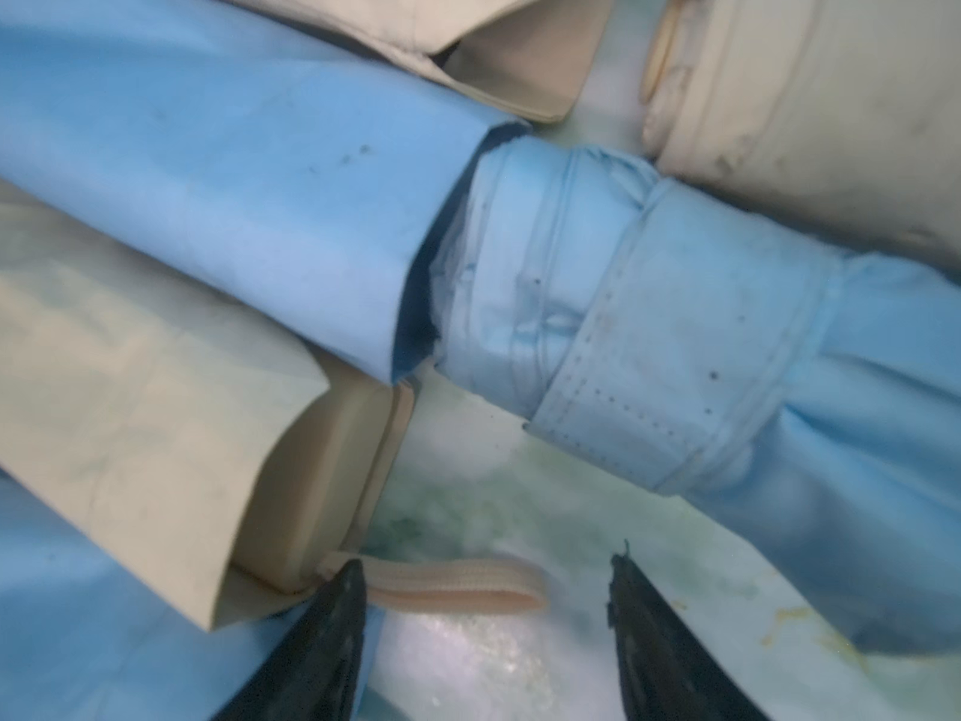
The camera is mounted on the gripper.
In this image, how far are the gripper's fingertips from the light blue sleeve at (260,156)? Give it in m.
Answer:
0.097 meters.
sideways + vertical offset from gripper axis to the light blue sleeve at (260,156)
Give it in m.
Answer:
Left 0.042 meters; up 0.085 meters.
